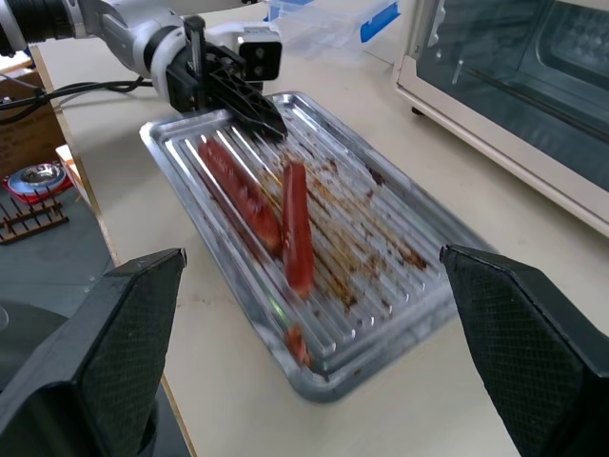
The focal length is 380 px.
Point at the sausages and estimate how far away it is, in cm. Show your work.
Pixel: (288, 223)
Endpoints: (283, 230), (310, 228)
Apparent span = √((310 − 283)² + (230 − 228)²) = 27 px
Real span ≈ 1.7 cm
Distance = focal length × real span / apparent span = 380 × 1.7 / 27 = 23.9 cm
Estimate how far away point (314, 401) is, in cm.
17.3
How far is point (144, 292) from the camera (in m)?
0.07
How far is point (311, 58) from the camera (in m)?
0.52
